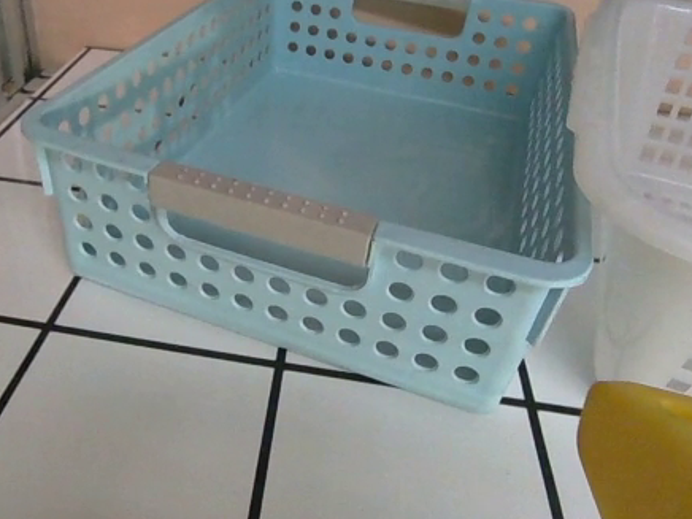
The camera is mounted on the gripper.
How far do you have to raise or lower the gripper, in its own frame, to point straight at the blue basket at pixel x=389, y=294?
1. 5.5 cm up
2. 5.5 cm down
2.
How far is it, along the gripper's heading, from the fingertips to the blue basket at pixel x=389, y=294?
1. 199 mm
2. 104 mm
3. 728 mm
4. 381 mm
2.
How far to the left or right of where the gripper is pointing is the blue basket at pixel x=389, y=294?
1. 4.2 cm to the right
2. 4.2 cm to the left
1.
